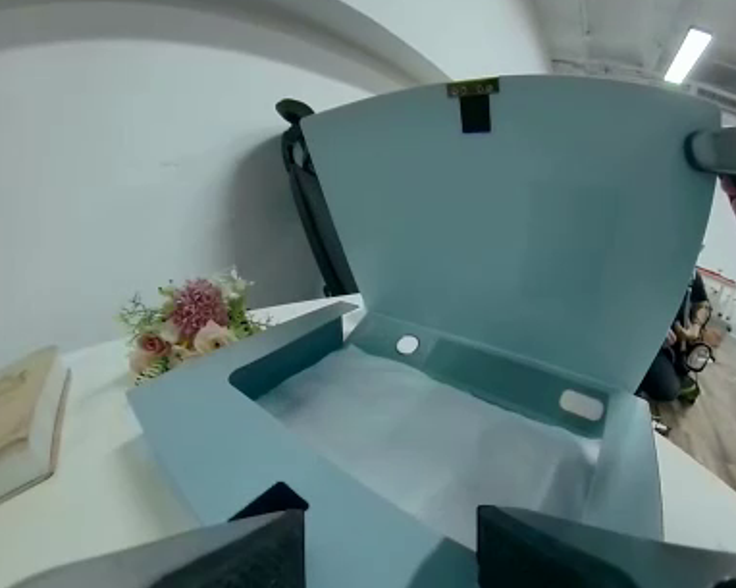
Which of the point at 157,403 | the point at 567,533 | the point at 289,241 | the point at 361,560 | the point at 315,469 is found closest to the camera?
the point at 567,533

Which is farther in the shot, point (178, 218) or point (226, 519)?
point (178, 218)

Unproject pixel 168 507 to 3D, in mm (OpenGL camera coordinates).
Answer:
(-140, -135, -141)

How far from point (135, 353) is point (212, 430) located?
20.7 centimetres

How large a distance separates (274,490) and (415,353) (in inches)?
8.14

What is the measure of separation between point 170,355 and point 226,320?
0.071 m

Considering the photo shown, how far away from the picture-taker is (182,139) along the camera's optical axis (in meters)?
0.603

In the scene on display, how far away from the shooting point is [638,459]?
0.353ft

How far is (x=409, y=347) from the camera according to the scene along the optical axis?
0.299 metres

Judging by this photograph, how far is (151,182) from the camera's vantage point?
1.867ft

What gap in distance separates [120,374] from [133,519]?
0.760 feet

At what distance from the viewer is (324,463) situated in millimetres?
121

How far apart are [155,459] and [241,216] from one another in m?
0.701

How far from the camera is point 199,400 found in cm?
16.6

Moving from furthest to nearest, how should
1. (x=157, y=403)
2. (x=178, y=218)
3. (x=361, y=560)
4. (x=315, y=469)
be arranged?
1. (x=178, y=218)
2. (x=157, y=403)
3. (x=315, y=469)
4. (x=361, y=560)

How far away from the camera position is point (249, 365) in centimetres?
21.3

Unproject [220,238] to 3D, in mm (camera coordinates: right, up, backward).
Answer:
(-379, 156, -733)

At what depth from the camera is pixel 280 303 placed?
926 mm

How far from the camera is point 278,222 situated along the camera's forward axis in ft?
2.859

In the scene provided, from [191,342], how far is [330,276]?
15.06 inches

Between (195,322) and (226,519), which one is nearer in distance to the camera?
(226,519)

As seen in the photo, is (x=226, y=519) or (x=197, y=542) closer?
(x=197, y=542)

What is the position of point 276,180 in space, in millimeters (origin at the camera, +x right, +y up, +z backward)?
(-262, 335, -838)
